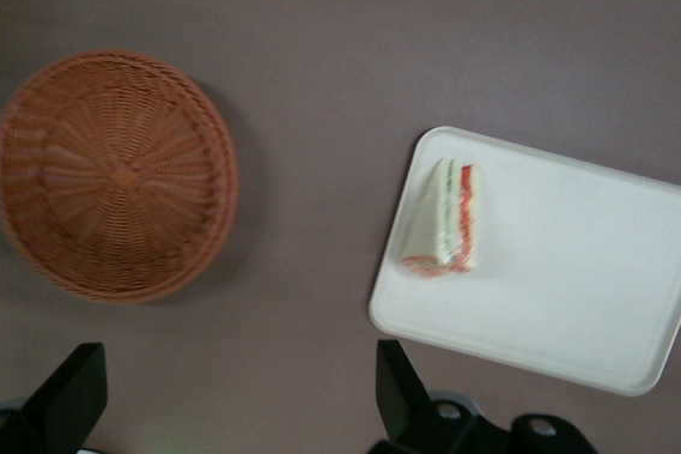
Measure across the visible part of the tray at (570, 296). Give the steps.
Real span ≈ 26.9 cm
Edges: (511, 364), (565, 157)
Span in the image = sqrt((565 - 511)^2 + (364 - 157)^2) = 214 px
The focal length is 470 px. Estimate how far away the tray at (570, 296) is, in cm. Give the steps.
Depth = focal length * real span / span in the image = 470 * 26.9 / 214 = 59.1 cm
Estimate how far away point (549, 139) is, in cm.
55.8
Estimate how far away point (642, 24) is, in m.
0.537
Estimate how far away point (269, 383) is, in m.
0.614
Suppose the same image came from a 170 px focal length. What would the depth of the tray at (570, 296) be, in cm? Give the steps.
Depth = focal length * real span / span in the image = 170 * 26.9 / 214 = 21.4 cm
